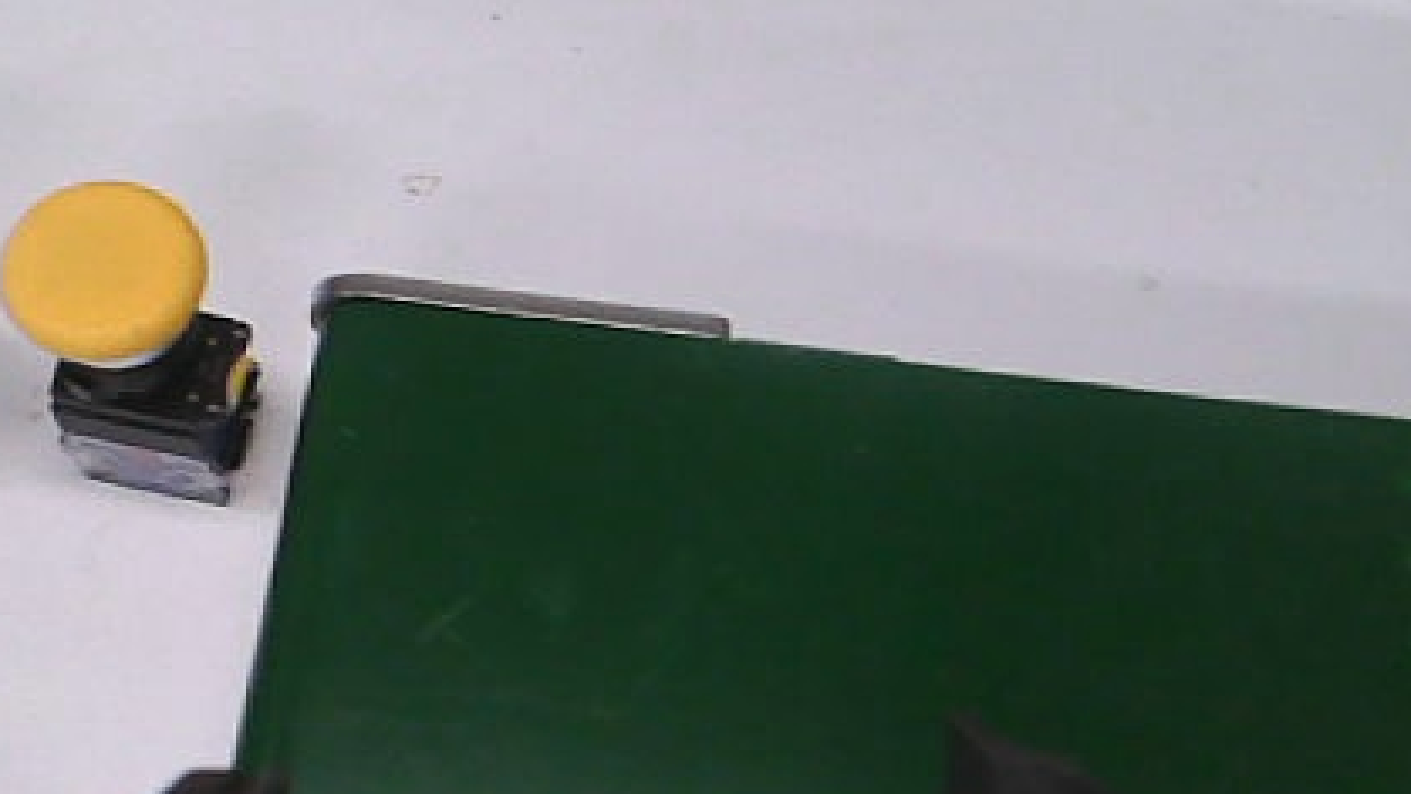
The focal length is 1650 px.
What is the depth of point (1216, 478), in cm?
31.2
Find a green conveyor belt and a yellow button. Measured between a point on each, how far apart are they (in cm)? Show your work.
Green conveyor belt: pixel (639, 609), depth ≈ 29.7 cm
Yellow button: pixel (106, 258), depth ≈ 31.6 cm
Difference in the image plane ≈ 12.1 cm
Depth difference = 31.6 - 29.7 = 1.9 cm
Distance = √(difference in the image plane² + depth difference²) = √(12.1² + 1.9²) = 12.2 cm
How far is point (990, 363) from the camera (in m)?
0.399
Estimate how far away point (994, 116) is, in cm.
43.2
